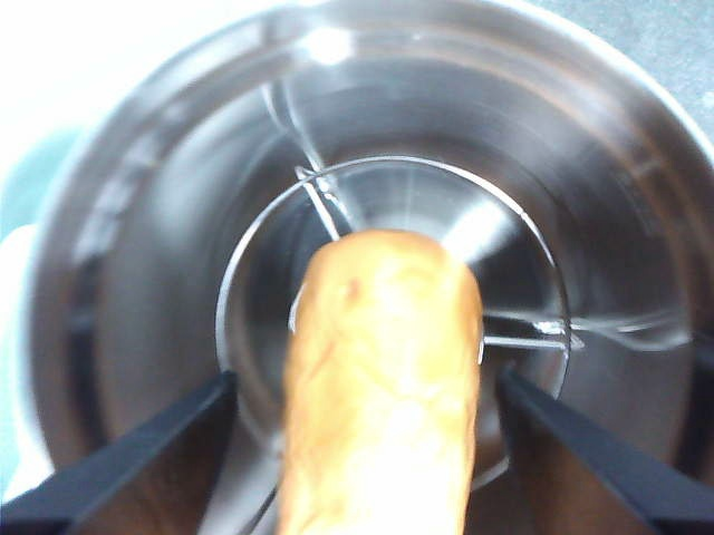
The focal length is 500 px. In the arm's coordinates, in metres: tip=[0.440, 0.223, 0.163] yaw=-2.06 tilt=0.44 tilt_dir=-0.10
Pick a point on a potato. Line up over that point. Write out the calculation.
Potato: pixel (383, 368)
Going straight down, the gripper lands at: (369, 386)
Gap right in the picture ≈ 0.004 m
Gap up in the picture ≈ 0.007 m
Picture right, in the arm's axes = (cos(yaw), sin(yaw)) = (cos(-2.06), sin(-2.06)) = (-0.470, -0.883)
Picture up, in the arm's axes = (-sin(yaw), cos(yaw)) = (0.883, -0.470)
Move = gap right × picture right + gap up × picture up = 0.004 × (-0.470, -0.883) + 0.007 × (0.883, -0.470) = (0.004, -0.007) m
Goal = tip + move = (0.440, 0.223) + (0.004, -0.007) = (0.444, 0.216) m
Distance to move = √(0.004² + (-0.007)²) = 0.008 m
Lined up before the move (within 0.02 m)? 0.008 < 0.02, so yes
